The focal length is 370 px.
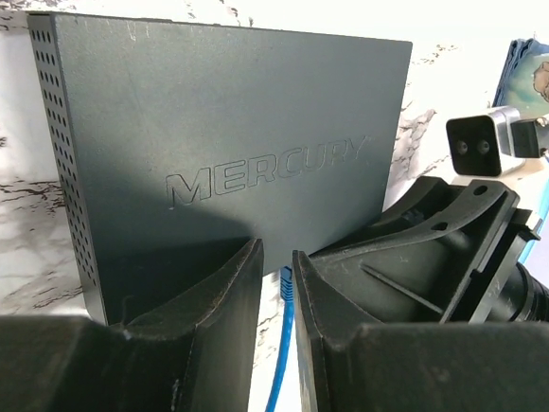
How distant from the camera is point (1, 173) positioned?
0.108 meters

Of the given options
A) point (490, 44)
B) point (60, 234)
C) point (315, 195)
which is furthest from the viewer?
point (490, 44)

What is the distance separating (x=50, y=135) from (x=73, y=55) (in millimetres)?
35

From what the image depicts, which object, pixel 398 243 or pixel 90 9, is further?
pixel 398 243

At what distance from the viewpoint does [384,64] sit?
17.1cm

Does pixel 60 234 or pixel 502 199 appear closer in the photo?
pixel 60 234

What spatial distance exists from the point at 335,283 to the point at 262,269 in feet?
0.153

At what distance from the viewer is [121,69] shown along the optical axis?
0.097 metres

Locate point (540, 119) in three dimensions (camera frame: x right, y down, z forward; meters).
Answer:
(0.161, -0.052, 0.218)

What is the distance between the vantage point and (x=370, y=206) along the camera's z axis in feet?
0.680

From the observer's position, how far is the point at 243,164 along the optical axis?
0.135 m

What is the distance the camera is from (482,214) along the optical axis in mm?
196

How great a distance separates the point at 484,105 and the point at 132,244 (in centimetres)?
34.3

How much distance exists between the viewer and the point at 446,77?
10.59 inches

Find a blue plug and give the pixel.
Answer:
[287, 279]

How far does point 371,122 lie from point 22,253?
152 millimetres

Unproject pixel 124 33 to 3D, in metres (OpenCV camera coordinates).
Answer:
(-0.038, -0.043, 0.094)

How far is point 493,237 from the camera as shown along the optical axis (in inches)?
7.49
